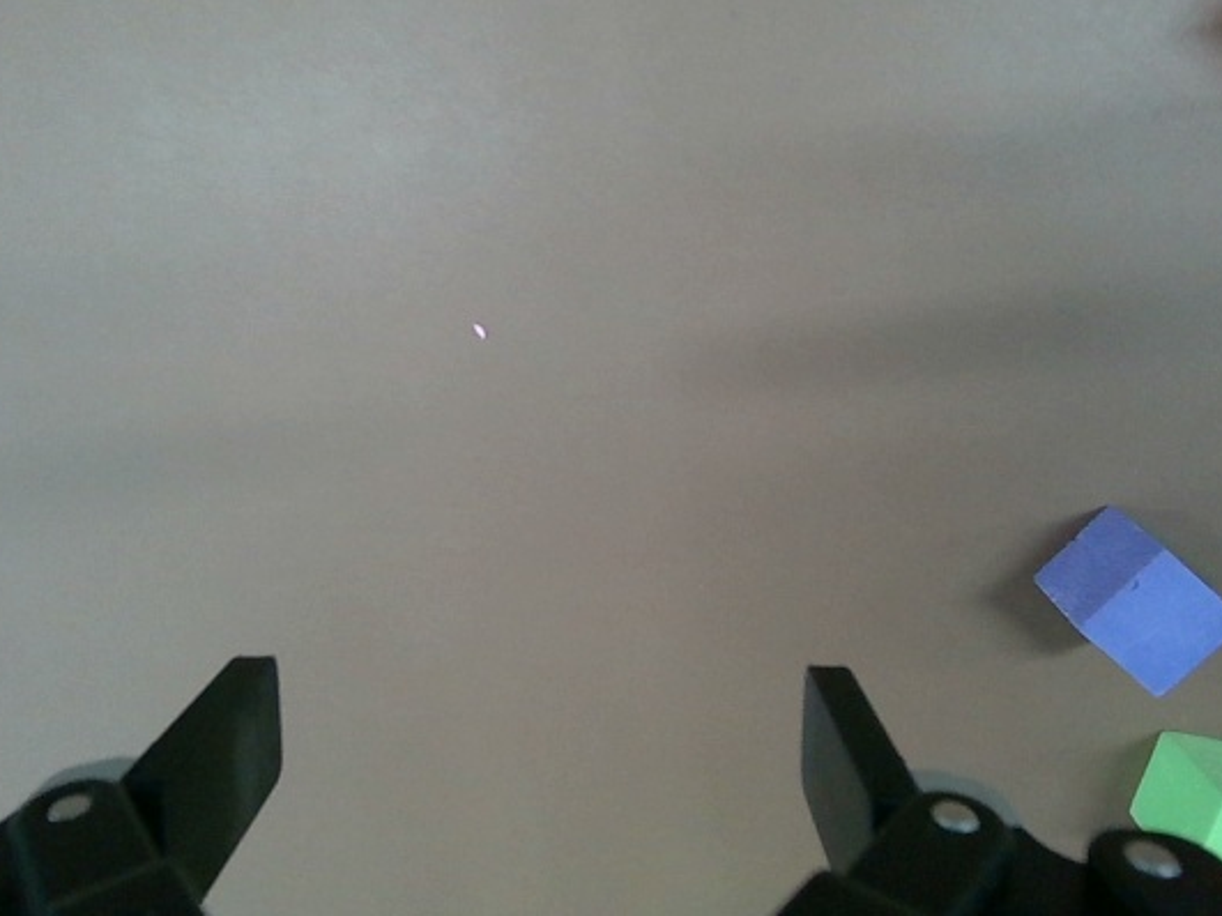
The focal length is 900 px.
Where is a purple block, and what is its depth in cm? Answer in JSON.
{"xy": [1126, 592], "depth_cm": 44.6}
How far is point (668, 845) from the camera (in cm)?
57.1
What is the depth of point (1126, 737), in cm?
53.3
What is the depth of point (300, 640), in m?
0.55
